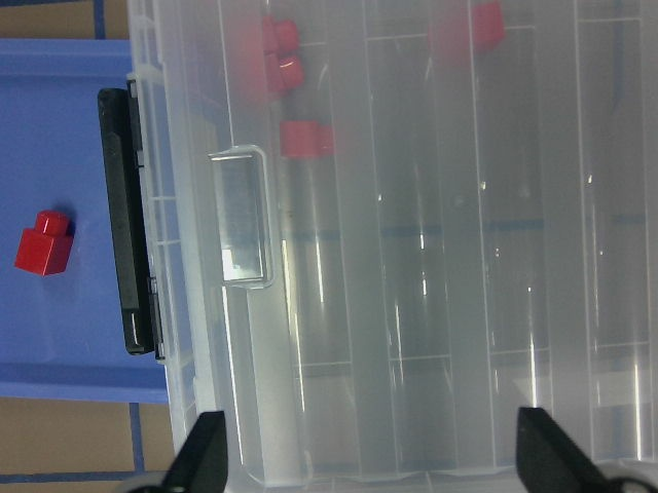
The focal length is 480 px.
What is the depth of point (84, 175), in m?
0.465
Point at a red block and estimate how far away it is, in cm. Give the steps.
Location: (44, 249)
Edges: (38, 273), (54, 211)
Apparent size = sqrt((54 - 38)^2 + (273 - 211)^2) = 64 px
True size ≈ 6.0 cm
Distance from the camera = focal length * true size / apparent size = 480 * 6.0 / 64 = 45.0 cm
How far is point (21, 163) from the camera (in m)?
0.465
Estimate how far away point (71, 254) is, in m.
0.472
